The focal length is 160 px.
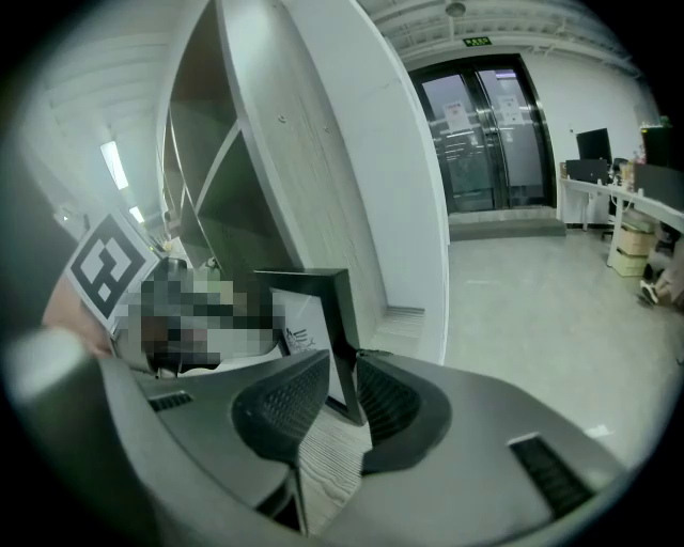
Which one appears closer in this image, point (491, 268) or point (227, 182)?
point (227, 182)

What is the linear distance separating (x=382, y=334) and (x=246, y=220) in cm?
35.3

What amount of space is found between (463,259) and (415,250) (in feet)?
6.534

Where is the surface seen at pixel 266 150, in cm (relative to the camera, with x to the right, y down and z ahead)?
(-5.5, -8.7, 9.4)

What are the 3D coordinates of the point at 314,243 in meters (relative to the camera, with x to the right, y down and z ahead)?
(-0.024, -0.023, 0.135)

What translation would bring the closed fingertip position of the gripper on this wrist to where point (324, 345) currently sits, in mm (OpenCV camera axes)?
(-8, 8, 14)

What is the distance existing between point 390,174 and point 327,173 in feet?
0.260

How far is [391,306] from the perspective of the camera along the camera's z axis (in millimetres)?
268

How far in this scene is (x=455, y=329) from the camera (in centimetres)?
97.4

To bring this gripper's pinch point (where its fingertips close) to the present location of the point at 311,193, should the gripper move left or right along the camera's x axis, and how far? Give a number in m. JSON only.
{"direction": "left", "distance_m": 0.020}

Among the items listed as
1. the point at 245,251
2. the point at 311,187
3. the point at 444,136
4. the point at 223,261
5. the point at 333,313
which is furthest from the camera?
the point at 444,136

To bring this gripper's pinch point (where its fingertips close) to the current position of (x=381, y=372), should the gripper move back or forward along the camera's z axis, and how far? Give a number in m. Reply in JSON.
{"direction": "back", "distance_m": 0.030}

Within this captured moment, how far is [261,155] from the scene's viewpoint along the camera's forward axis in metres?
0.092

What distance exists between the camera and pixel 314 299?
0.117 meters

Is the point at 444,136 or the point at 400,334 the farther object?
the point at 444,136

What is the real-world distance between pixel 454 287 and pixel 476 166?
84.44 inches

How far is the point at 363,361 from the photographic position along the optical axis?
94 millimetres

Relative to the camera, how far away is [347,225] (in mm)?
179

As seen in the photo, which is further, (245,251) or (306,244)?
(245,251)

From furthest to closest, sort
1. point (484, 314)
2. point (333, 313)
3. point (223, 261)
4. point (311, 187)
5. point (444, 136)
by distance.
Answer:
point (444, 136) > point (484, 314) > point (223, 261) > point (311, 187) > point (333, 313)

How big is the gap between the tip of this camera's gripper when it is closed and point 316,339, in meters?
0.023

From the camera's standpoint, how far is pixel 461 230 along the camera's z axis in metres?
2.055

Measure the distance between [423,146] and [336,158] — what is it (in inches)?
3.97

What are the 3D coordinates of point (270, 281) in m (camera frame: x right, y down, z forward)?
(-0.066, 0.011, 0.140)

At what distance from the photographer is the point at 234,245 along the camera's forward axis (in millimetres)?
298

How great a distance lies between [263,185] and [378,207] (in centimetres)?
14.6

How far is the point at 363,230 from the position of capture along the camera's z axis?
0.682 ft
